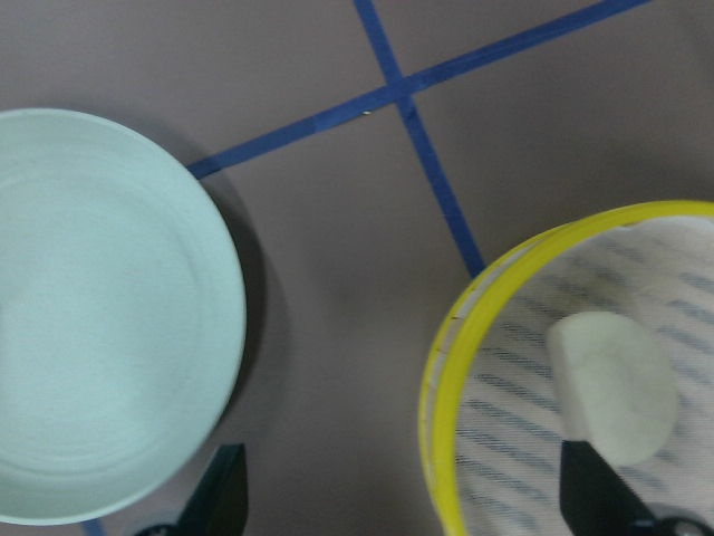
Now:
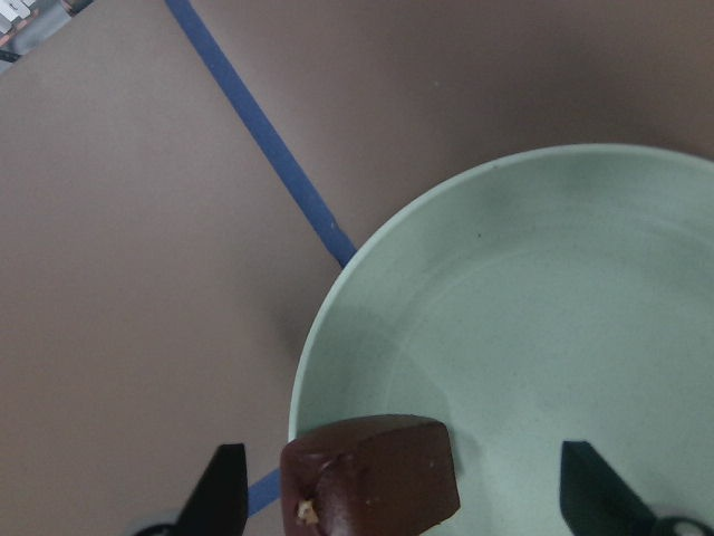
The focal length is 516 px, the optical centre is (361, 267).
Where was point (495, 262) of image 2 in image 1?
[45, 184]
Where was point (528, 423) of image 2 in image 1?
[38, 295]
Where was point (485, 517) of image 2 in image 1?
out of view
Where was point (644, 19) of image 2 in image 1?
[196, 43]
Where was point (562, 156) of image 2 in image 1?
[77, 120]
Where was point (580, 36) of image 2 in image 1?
[153, 43]
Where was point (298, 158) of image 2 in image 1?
out of view
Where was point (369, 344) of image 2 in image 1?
out of view
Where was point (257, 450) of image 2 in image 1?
out of view
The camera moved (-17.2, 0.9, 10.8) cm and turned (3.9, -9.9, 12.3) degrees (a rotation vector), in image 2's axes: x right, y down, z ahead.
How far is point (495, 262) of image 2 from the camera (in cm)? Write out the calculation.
Same point in image 1: (45, 184)
Lens distortion: small
With the camera's turn undone = (45, 184) rotated by (-3.9, 9.9, -12.3) degrees = (152, 279)
Shift in x = 152 - 495 = -343 px
Pixels from centre = 152 - 361 = -209 px
Depth = (focal length * move right - pixels from centre * move ahead) / shift = (516 * (-17.2) - (-209) * 10.8) / (-343) = (-8875.2 - (-2257.2)) / (-343) = -6618 / (-343) = 19.3 cm
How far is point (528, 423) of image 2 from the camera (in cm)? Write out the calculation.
Same point in image 1: (38, 295)
Lens distortion: small
With the camera's turn undone = (38, 295) rotated by (-3.9, 9.9, -12.3) degrees = (164, 381)
Shift in x = 164 - 528 = -364 px
Pixels from centre = 164 - 361 = -197 px
Depth = (focal length * move right - pixels from centre * move ahead) / shift = (516 * (-17.2) - (-197) * 10.8) / (-364) = (-8875.2 - (-2127.6)) / (-364) = -6747.6 / (-364) = 18.5 cm
